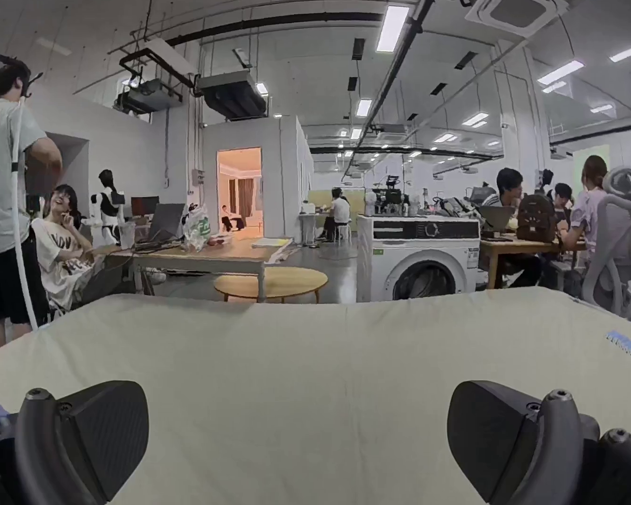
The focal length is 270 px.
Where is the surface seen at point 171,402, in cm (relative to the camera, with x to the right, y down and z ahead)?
(-25.3, 27.2, 38.7)

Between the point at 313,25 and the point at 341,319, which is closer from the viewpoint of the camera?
the point at 341,319

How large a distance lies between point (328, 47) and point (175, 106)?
3.98 metres

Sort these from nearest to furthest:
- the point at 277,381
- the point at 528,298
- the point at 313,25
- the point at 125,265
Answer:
the point at 277,381, the point at 528,298, the point at 125,265, the point at 313,25

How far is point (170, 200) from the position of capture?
17.415ft

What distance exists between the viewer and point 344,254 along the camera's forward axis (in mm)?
5331

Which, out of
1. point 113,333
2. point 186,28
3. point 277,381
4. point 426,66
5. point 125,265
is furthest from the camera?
point 426,66

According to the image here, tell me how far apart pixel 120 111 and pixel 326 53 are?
5119 mm

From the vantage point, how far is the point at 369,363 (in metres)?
0.56

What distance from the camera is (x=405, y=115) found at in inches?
294.87

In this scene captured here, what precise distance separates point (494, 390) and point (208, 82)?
5.67 metres

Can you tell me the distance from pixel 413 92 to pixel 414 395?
9005mm

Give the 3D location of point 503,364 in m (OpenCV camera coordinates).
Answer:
(0.427, 0.249, 0.480)

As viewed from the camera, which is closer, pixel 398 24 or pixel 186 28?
pixel 398 24

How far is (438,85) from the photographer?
267.64 inches

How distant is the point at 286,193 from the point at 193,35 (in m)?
3.87

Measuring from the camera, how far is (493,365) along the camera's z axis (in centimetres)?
48.7

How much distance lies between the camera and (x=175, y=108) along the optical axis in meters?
4.99

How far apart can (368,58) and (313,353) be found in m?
7.86

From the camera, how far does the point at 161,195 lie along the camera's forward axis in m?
5.29

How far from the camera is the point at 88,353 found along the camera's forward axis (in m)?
0.48

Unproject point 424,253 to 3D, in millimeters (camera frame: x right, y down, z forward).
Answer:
(533, 4, 1249)

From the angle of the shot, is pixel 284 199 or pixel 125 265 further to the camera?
pixel 284 199
